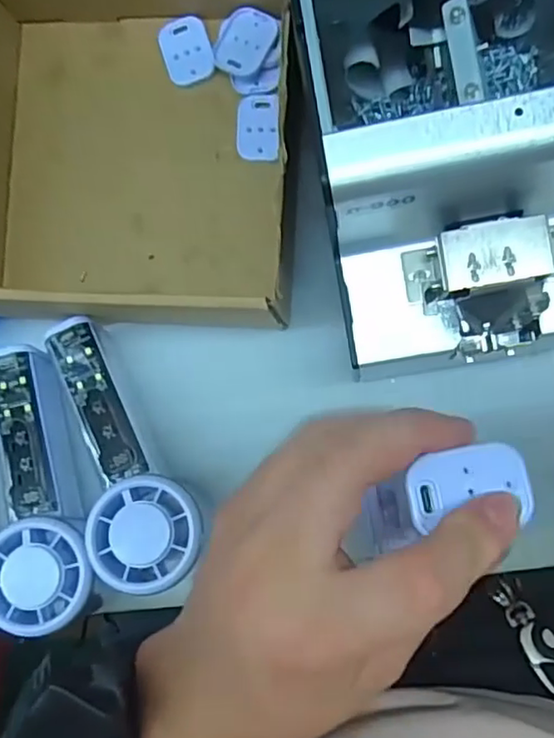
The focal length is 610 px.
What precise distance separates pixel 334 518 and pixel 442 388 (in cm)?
19.5

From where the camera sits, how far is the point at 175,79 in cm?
37.8

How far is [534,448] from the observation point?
34.0 cm

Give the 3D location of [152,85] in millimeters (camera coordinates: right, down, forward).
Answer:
(-75, -171, 382)

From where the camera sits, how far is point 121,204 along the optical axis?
0.38m

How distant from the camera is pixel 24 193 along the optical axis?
15.39 inches

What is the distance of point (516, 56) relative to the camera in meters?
0.30

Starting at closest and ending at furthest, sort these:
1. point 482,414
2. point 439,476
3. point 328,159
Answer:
point 439,476 < point 328,159 < point 482,414

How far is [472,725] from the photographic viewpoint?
12.03 inches

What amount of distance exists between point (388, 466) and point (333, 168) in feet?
0.36

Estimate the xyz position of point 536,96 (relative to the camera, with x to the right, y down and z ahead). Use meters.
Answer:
(0.091, -0.094, 0.214)

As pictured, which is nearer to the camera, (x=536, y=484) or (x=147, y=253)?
(x=536, y=484)

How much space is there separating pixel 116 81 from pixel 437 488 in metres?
0.32

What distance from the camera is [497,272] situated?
9.92 inches

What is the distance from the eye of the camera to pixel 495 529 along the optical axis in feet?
0.58

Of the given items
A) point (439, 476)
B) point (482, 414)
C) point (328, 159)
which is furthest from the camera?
point (482, 414)

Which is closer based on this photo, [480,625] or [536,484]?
[536,484]

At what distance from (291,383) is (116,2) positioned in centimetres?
25.3

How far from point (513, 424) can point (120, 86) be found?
0.31m

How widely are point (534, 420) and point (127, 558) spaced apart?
234mm

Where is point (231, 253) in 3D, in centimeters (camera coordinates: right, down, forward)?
(-2.6, -6.7, 36.5)

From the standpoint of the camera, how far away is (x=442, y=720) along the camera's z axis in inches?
12.27
